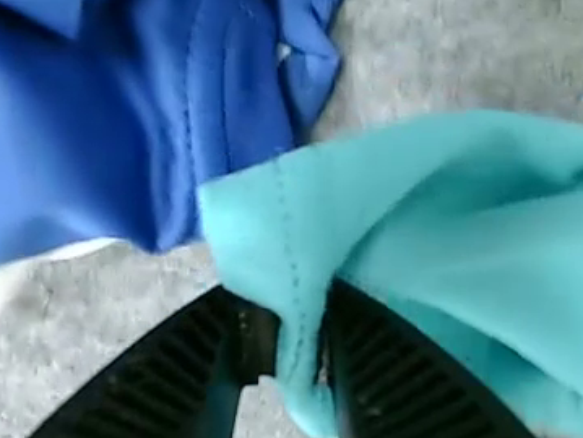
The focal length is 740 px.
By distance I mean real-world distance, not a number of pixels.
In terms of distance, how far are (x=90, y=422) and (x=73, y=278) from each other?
0.120 m

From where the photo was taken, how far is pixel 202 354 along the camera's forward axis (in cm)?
10.8

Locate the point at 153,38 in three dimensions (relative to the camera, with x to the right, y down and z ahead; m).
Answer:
(-0.029, -0.038, 0.153)

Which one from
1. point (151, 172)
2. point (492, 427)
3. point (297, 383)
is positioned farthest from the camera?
point (151, 172)

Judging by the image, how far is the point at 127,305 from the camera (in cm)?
21.2

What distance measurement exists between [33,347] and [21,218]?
0.270 feet

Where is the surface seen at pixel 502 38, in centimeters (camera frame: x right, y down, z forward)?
(5.4, -4.6, 18.3)

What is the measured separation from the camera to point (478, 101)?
0.191 m

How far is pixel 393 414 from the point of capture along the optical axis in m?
0.095

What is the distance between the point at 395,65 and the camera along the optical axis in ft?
0.616

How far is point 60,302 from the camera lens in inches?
8.33

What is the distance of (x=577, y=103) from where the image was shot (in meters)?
0.189

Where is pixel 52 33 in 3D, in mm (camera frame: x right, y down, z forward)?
(-47, -37, 147)

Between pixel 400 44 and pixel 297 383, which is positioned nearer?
pixel 297 383

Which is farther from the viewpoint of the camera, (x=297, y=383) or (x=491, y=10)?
(x=491, y=10)

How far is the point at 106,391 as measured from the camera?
0.099m

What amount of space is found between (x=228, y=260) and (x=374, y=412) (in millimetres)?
36

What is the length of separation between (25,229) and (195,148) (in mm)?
38

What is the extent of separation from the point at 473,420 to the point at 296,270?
0.128 feet

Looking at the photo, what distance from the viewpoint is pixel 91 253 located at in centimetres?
20.6

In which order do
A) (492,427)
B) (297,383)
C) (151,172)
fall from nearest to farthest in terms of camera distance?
(492,427) < (297,383) < (151,172)

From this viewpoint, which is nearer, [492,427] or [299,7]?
[492,427]
